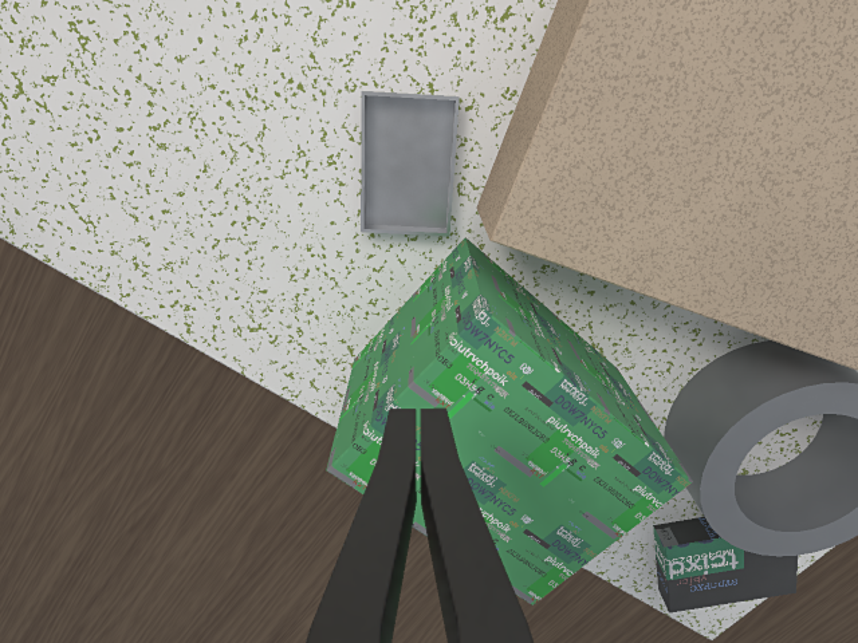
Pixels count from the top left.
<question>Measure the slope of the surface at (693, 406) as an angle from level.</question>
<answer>90°</answer>
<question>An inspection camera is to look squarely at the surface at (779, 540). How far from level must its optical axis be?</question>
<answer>90°</answer>
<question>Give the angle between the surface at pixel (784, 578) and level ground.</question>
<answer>0°</answer>
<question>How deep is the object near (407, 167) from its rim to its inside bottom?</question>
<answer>1.0 centimetres</answer>
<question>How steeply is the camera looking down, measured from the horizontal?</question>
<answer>67°</answer>
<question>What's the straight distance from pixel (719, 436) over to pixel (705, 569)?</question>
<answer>12.6 centimetres</answer>
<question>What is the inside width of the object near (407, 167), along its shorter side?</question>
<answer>4.1 centimetres</answer>
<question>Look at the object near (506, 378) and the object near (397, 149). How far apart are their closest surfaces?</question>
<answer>0.8 centimetres</answer>
